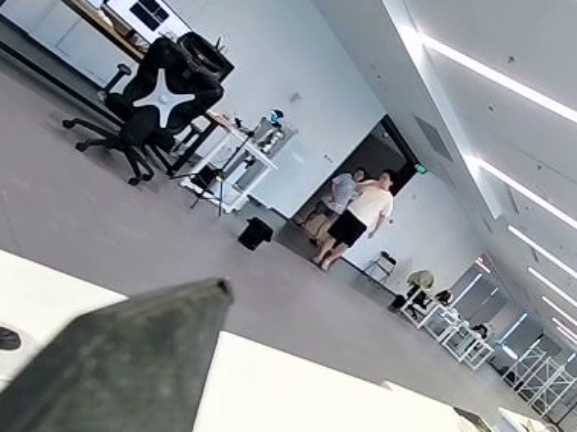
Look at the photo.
**If I'm looking through this camera, how far away is the spot at (90,385)? Answer in a sentence.**
From the viewpoint of this photo, the spot at (90,385) is 6.0 centimeters away.

**If I'm looking through this camera, how far away is the spot at (81,391)? Answer in a sentence.**
From the viewpoint of this photo, the spot at (81,391) is 5.9 centimeters away.

**If I'm looking through this camera, how far away is the spot at (224,304)? Answer in a sentence.**
From the viewpoint of this photo, the spot at (224,304) is 9.6 centimeters away.

**If I'm looking through this camera, how far away is the spot at (98,315)? Answer in a sentence.**
From the viewpoint of this photo, the spot at (98,315) is 6.8 centimeters away.

**If I'm looking through this camera, how far away is the spot at (110,312)? Answer in a sentence.**
From the viewpoint of this photo, the spot at (110,312) is 6.9 centimeters away.

**If I'm looking through this camera, how far away is the spot at (98,312)? Answer in a sentence.**
From the viewpoint of this photo, the spot at (98,312) is 7.0 centimeters away.

**Please report the distance between the lens and the spot at (204,365). Answer in a sentence.**
The picture puts the spot at (204,365) at a depth of 8.9 centimeters.

